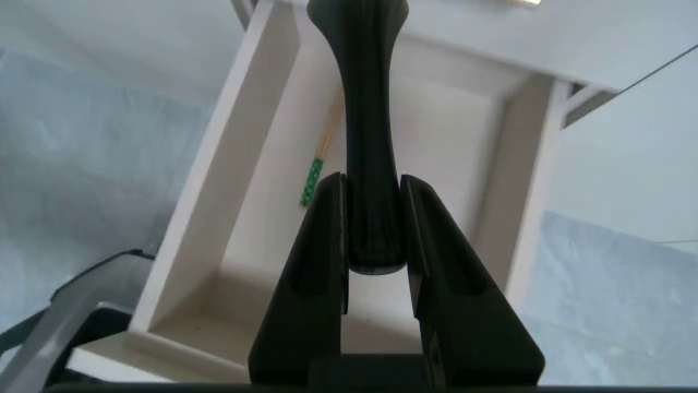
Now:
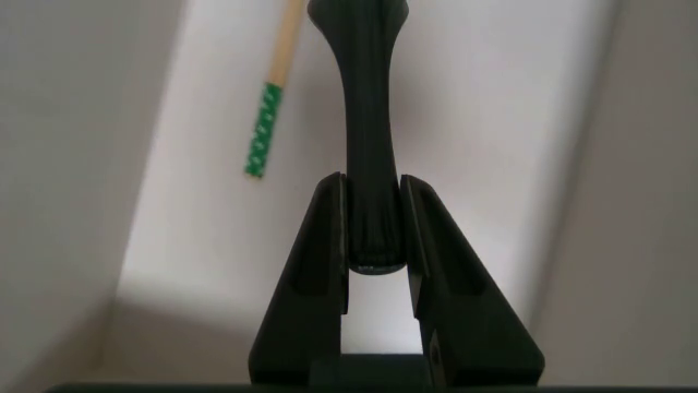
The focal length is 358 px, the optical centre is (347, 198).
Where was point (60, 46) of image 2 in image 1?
[235, 140]
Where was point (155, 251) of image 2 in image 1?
[244, 247]
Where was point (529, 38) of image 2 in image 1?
[457, 141]
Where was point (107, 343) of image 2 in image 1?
[209, 301]
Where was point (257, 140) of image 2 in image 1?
[308, 187]
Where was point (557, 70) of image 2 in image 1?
[473, 157]
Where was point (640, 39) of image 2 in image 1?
[506, 146]
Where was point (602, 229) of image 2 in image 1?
[488, 239]
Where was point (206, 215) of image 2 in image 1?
[275, 228]
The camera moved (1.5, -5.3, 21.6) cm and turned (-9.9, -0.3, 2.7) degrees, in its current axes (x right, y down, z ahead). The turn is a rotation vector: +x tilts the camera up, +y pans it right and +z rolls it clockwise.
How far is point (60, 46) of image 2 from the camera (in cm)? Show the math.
In image 1: (235, 140)
Lens distortion: small
With the camera's turn undone = (235, 140) rotated by (9.9, 0.3, -2.7) degrees = (228, 80)
Parallax in x = 228 - 60 = 168 px
Pixels from centre = 228 - 347 = -119 px
Depth = (focal length * move right - pixels from centre * move ahead) / parallax = (358 * 1.5 - (-119) * 21.6) / 168 = (537 - (-2570.4)) / 168 = 3107.4 / 168 = 18.5 cm
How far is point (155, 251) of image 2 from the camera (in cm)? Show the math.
In image 1: (244, 247)
Lens distortion: small
With the camera's turn undone = (244, 247) rotated by (9.9, 0.3, -2.7) degrees = (248, 190)
Parallax in x = 248 - 155 = 93 px
Pixels from centre = 248 - 347 = -99 px
Depth = (focal length * move right - pixels from centre * move ahead) / parallax = (358 * 1.5 - (-99) * 21.6) / 93 = (537 - (-2138.4)) / 93 = 2675.4 / 93 = 28.8 cm
